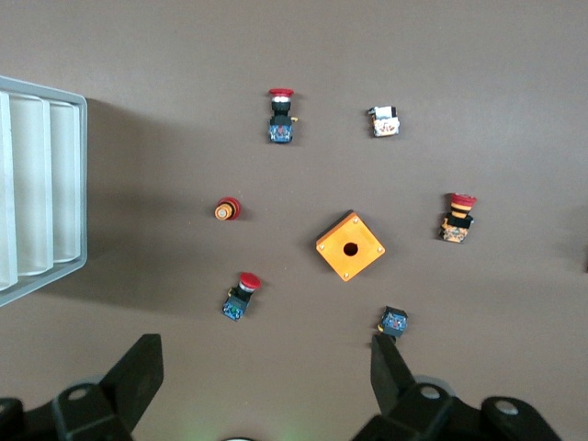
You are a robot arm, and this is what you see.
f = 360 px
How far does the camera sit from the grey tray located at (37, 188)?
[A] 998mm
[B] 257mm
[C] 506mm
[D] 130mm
[C]

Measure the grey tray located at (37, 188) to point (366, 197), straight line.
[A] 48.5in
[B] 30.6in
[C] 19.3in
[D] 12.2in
[C]

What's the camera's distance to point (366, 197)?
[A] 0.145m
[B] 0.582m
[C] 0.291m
[B]

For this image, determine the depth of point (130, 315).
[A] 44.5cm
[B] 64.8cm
[B]

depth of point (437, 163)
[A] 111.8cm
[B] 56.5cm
[B]

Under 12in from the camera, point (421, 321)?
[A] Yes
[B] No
[B]

